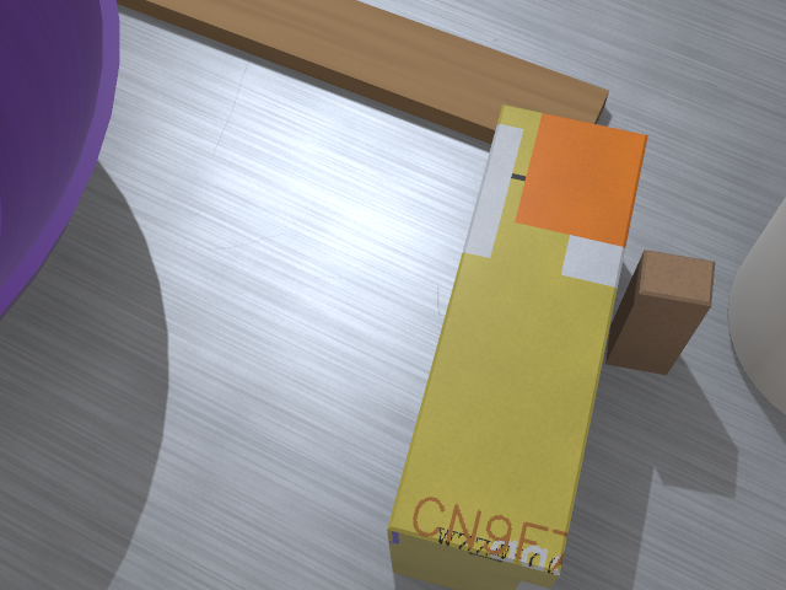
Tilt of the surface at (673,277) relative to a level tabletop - 0 degrees
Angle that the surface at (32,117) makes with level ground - 54 degrees
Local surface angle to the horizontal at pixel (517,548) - 0 degrees
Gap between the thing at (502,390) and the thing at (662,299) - 6 millimetres
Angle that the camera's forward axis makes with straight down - 24 degrees
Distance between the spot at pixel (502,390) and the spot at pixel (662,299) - 52 millimetres
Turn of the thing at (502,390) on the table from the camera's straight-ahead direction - 18 degrees
